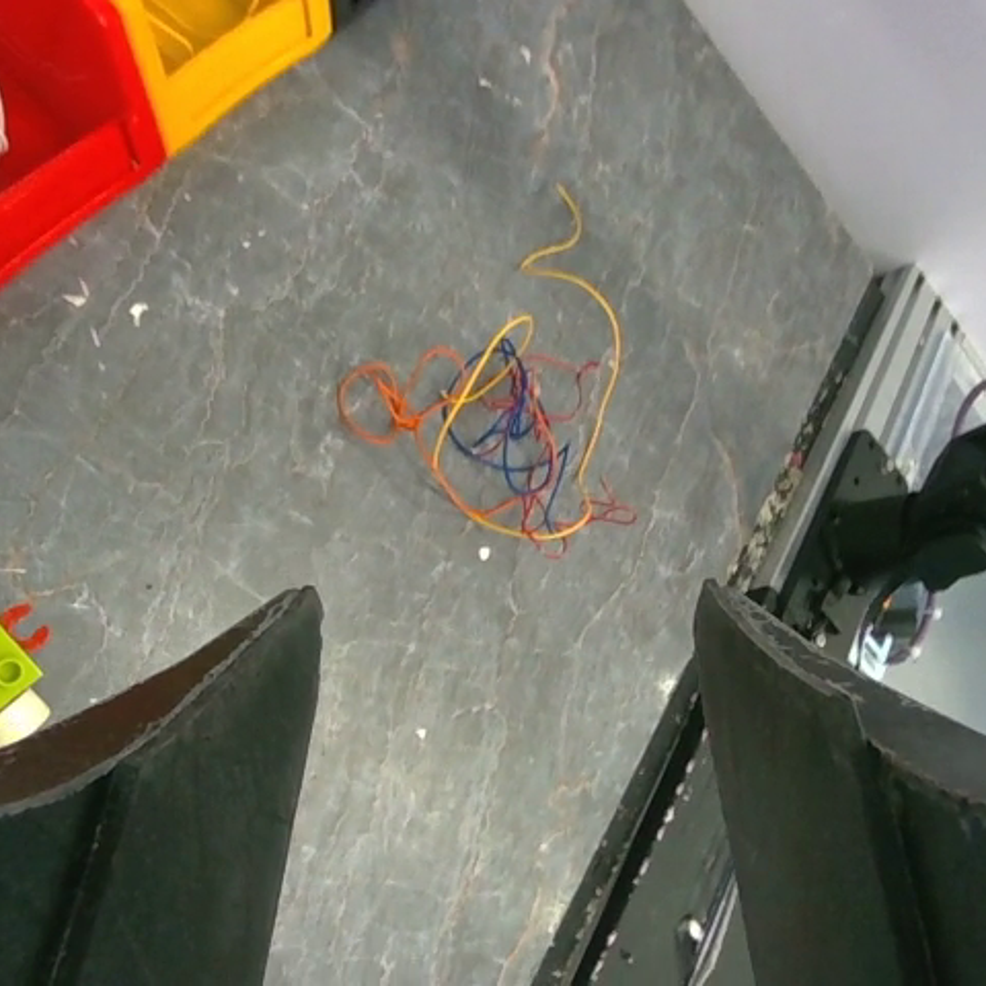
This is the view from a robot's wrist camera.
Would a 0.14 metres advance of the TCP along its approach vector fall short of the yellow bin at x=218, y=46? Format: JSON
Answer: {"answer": true}
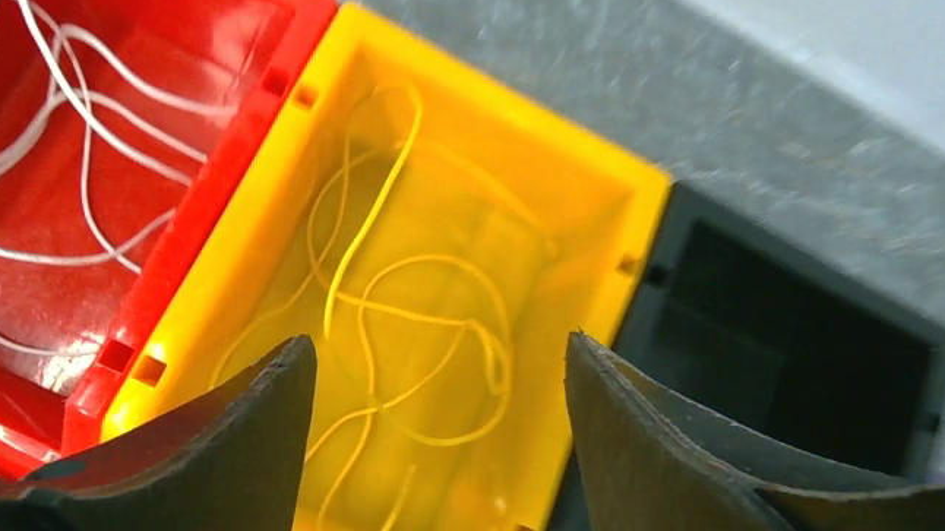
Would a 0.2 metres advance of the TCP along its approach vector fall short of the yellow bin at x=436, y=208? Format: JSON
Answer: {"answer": false}
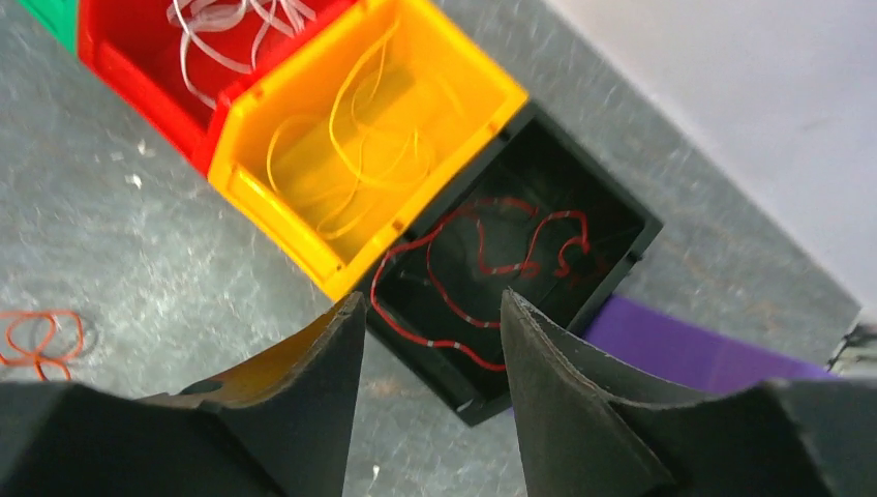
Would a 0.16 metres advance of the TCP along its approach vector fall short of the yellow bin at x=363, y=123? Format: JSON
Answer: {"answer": true}
